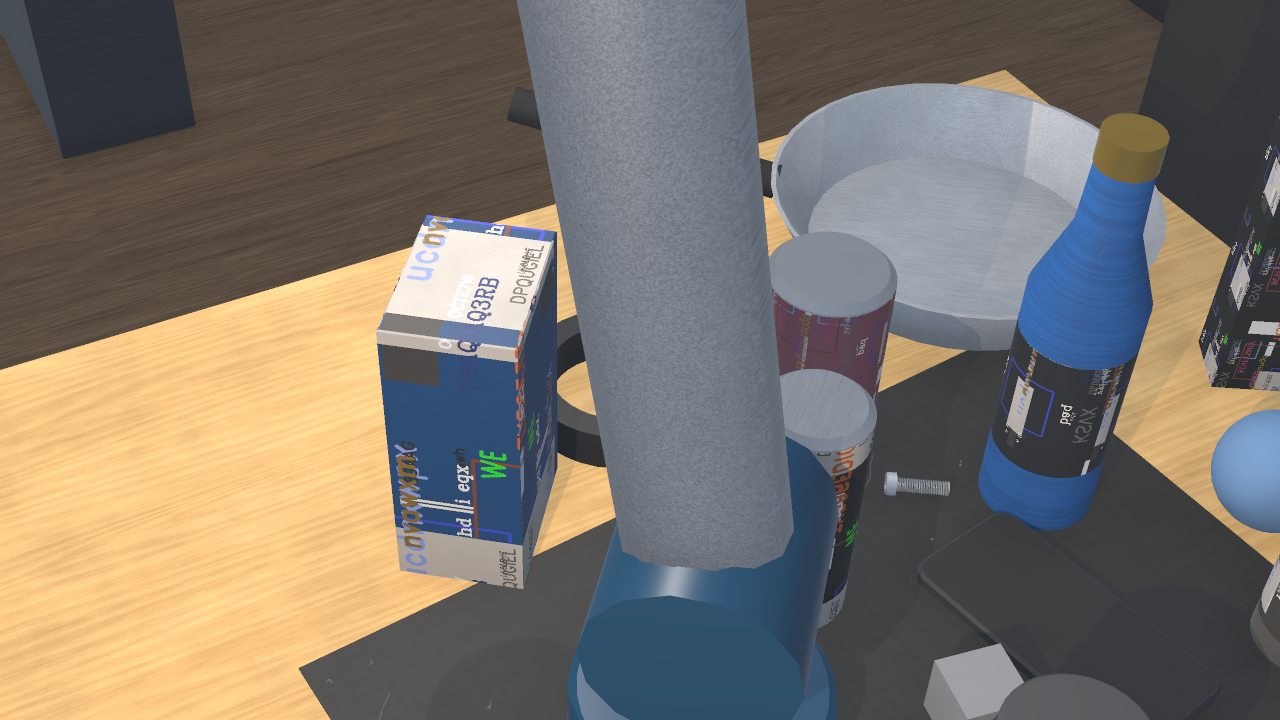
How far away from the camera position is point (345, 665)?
2.583ft

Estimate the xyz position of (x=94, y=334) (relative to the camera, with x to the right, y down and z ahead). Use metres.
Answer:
(-0.666, -0.031, 2.013)

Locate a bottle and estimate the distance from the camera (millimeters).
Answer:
(1077, 339), 777 millimeters

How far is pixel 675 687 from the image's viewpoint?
666 millimetres

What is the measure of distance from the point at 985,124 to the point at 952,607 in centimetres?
40.1

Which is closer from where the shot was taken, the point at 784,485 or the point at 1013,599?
the point at 784,485

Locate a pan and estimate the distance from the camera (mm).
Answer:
(937, 196), 1073 mm

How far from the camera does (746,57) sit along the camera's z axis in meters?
0.524

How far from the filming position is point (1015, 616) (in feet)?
2.664

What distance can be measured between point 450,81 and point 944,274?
155.3 cm

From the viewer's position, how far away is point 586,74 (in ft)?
1.639

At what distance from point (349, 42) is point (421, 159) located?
0.330 meters

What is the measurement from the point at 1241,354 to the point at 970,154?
0.809ft

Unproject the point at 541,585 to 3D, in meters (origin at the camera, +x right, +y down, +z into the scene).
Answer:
(-0.049, 0.113, 0.827)

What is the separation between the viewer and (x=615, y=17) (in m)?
0.484

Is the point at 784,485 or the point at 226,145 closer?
the point at 784,485

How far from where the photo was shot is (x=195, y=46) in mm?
2498

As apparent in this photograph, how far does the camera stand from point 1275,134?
0.874m

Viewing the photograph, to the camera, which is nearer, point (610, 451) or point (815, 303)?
point (610, 451)
